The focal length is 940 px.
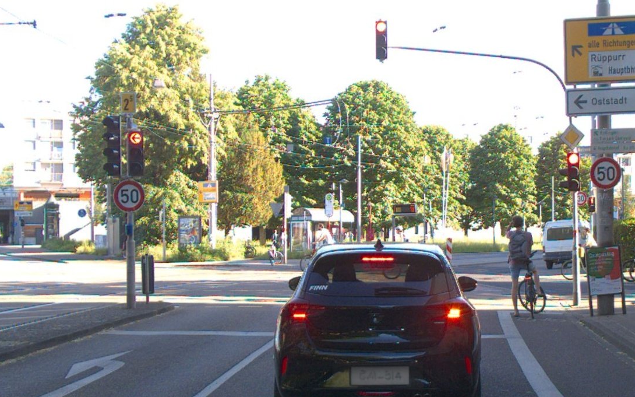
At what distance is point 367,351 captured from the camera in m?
7.17

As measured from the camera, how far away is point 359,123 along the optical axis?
74224 millimetres

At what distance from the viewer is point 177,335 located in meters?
14.3

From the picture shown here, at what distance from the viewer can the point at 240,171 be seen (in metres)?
65.1

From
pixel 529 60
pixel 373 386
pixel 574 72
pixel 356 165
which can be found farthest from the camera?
pixel 356 165

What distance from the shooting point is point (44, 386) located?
9.79 metres

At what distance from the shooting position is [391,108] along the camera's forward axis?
75419 mm

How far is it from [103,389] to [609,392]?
4.96 meters

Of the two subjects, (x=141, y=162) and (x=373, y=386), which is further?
(x=141, y=162)

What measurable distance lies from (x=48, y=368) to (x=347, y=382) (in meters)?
5.22

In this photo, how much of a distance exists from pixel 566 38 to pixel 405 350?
12.0 m

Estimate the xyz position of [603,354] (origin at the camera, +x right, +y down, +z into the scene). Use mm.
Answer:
(3691, 1917, 11805)

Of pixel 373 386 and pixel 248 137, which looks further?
pixel 248 137

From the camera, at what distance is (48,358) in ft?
39.0

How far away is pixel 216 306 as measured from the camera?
2027 centimetres

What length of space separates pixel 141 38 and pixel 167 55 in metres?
2.33

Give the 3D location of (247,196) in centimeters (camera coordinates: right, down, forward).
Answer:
(-464, -13, 6385)

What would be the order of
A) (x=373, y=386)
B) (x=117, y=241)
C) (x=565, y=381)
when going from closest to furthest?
(x=373, y=386)
(x=565, y=381)
(x=117, y=241)

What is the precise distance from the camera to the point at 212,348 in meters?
12.7

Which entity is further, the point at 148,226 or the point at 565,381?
the point at 148,226

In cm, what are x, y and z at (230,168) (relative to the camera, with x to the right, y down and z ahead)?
(-574, -193, 6420)

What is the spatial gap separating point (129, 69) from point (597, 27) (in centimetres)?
4498

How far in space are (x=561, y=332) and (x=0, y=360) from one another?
27.0ft
